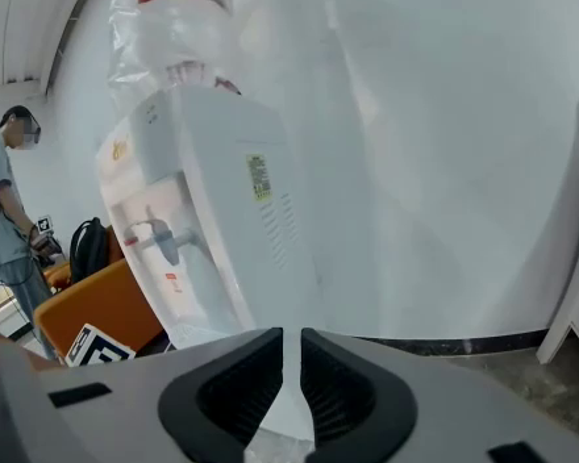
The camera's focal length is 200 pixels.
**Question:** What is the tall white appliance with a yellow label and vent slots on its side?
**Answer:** A water dispenser

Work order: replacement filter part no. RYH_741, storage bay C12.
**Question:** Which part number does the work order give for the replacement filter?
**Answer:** RYH_741

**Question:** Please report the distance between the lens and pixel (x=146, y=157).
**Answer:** 21.5 cm

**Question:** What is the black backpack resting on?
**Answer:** The black backpack is on the orange-brown seat.

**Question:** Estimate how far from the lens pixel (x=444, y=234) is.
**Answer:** 42.3 cm

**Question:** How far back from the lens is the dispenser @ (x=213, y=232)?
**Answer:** 22.4 cm

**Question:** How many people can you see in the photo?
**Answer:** One person

